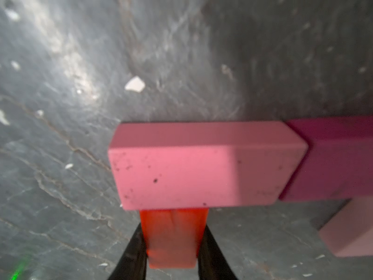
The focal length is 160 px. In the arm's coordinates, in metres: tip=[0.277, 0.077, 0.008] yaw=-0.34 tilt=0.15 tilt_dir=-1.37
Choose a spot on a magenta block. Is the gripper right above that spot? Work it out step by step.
Magenta block: pixel (350, 165)
Where the gripper would land: (174, 229)
Gap right in the picture ≈ 0.058 m
Gap up in the picture ≈ 0.060 m
Picture right, in the arm's axes = (cos(yaw), sin(yaw)) = (cos(-0.34), sin(-0.34)) = (0.943, -0.333)
Picture up, in the arm's axes = (-sin(yaw), cos(yaw)) = (0.333, 0.943)
Move = gap right × picture right + gap up × picture up = 0.058 × (0.943, -0.333) + 0.060 × (0.333, 0.943) = (0.075, 0.037) m
Goal = tip + move = (0.277, 0.077) + (0.075, 0.037) = (0.352, 0.114) m
Distance to move = √(0.075² + 0.037²) = 0.084 m
Lined up (within 0.02 m)? 0.084 ≥ 0.02, so no
